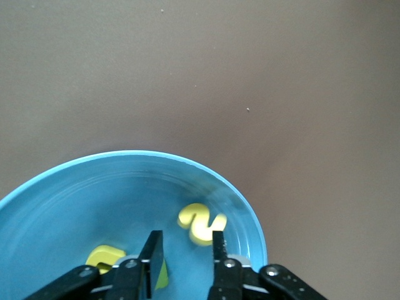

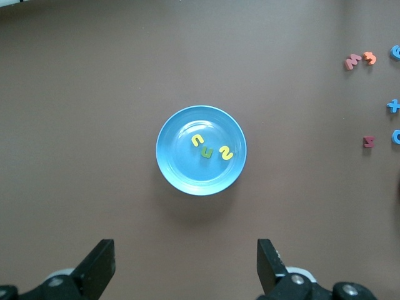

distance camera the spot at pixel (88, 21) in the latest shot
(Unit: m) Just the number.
0.527
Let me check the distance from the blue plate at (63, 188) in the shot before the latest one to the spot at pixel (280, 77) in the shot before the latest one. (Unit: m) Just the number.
0.177
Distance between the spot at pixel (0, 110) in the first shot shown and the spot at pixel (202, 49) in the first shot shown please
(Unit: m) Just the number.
0.135
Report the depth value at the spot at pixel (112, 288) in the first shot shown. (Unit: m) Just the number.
0.092
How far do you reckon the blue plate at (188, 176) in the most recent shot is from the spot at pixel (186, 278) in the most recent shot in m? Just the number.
0.249
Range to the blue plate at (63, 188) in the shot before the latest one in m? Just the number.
0.147
